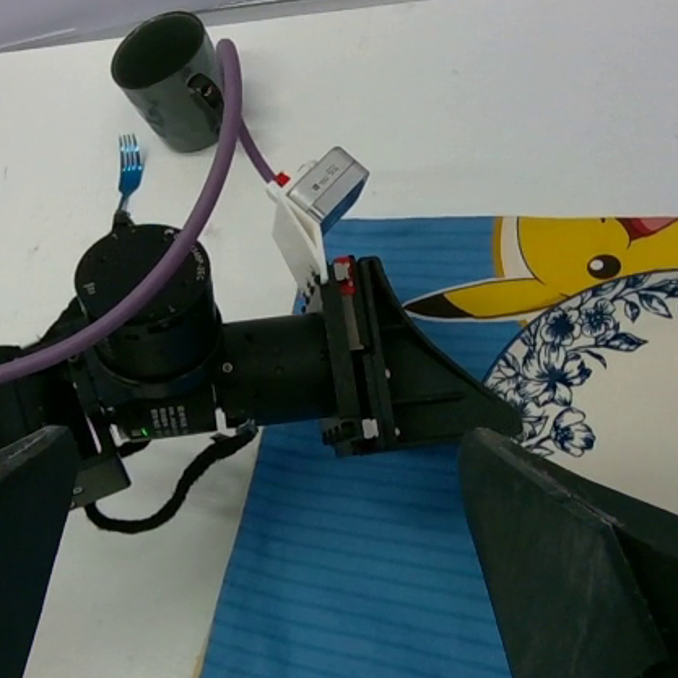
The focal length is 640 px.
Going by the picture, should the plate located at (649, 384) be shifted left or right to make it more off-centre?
right
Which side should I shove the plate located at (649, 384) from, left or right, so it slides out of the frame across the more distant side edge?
right
